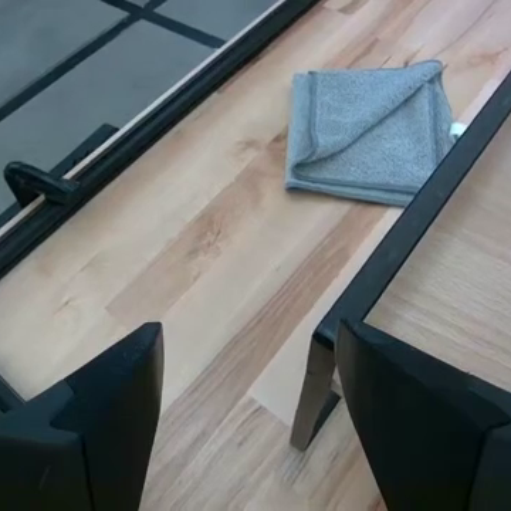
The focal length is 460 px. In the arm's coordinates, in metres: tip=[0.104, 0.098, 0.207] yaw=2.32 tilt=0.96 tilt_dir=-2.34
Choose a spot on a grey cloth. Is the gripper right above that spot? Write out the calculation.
Grey cloth: at (372, 115)
Spot straight below the gripper: (249, 489)
Offset right in the image: about 0.135 m
Offset up in the image: about 0.314 m
Image right, in the arm's axes = (cos(yaw), sin(yaw)) = (cos(2.32), sin(2.32)) = (-0.681, 0.732)
Image up, in the arm's axes = (-sin(yaw), cos(yaw)) = (-0.732, -0.681)
Move = offset right * image right + offset up * image up = 0.135 * (-0.681, 0.732) + 0.314 * (-0.732, -0.681) = (-0.322, -0.115) m
Target = tip + move = (0.104, 0.098) + (-0.322, -0.115) = (-0.218, -0.017) m
Length of the move = sqrt((-0.322)^2 + (-0.115)^2) = 0.342 m
Lined up (within 0.02 m)? 0.342 >= 0.02, so no
